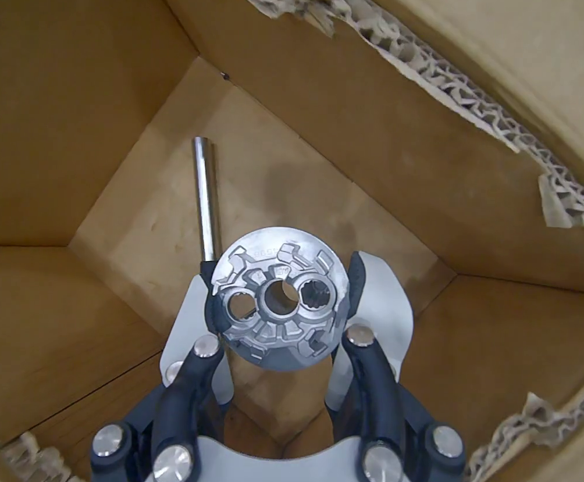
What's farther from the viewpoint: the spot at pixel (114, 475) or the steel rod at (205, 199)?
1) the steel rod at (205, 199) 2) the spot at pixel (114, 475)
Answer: 1
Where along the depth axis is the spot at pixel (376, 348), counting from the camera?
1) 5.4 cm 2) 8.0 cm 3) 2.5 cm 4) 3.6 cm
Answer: 2
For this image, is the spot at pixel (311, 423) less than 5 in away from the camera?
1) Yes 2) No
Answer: 2
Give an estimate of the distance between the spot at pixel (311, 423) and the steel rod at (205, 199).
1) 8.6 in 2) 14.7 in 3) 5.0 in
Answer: 1
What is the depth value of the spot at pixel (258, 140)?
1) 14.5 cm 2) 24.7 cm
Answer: 2
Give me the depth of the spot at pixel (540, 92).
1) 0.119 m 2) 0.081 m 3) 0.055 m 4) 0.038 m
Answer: 2
